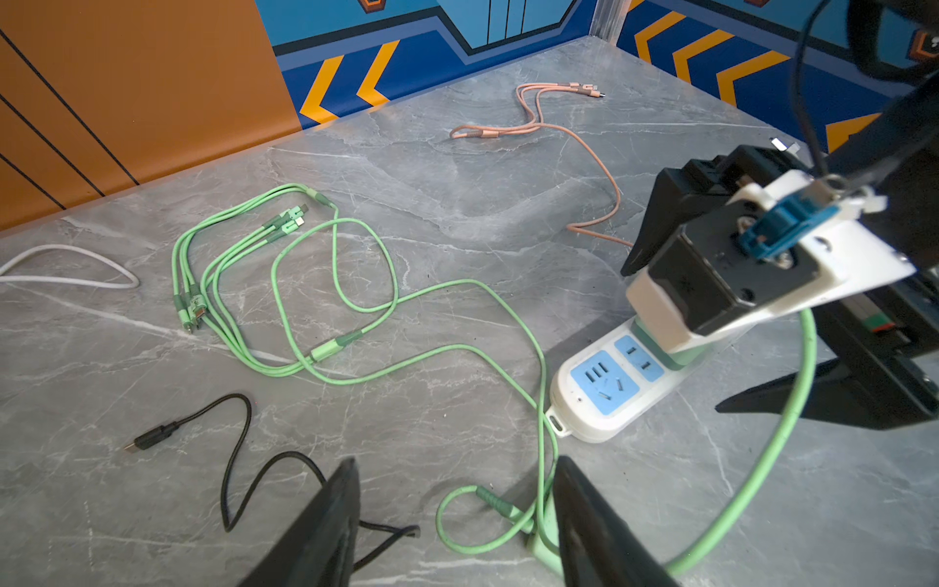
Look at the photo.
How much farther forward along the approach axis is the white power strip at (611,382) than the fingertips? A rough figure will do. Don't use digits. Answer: Eleven centimetres
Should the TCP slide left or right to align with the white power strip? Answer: Right
